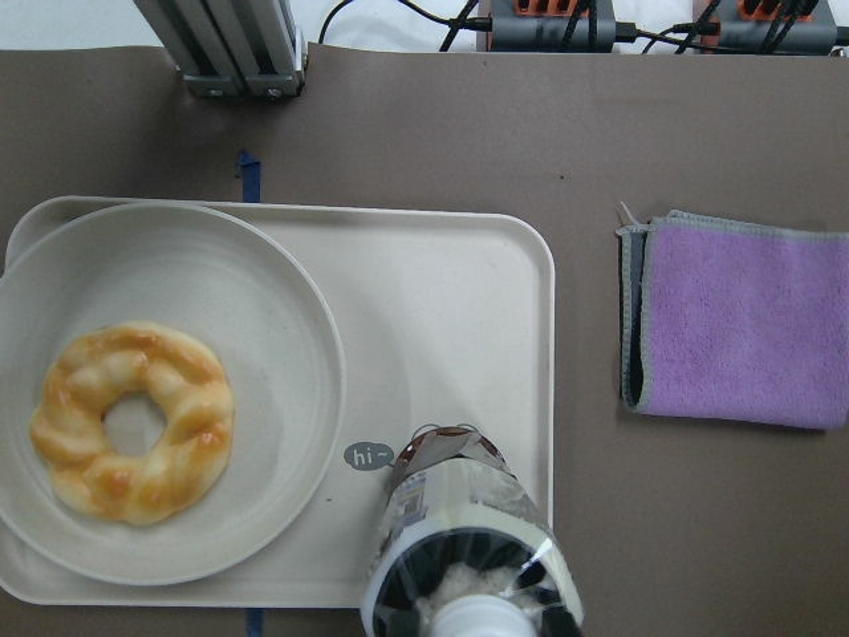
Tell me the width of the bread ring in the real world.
around 10.0 cm
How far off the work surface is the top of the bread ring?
around 3.4 cm
